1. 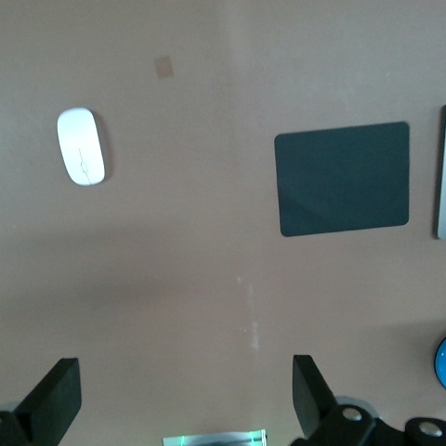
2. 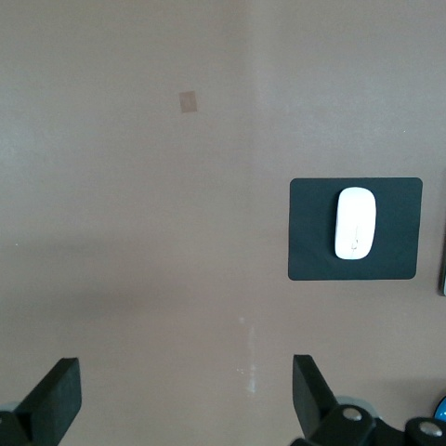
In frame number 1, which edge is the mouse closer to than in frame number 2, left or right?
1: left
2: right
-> 1
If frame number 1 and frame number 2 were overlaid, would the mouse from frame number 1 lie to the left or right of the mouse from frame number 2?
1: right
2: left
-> 2
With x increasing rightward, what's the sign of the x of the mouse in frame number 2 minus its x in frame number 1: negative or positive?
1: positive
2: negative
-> 1
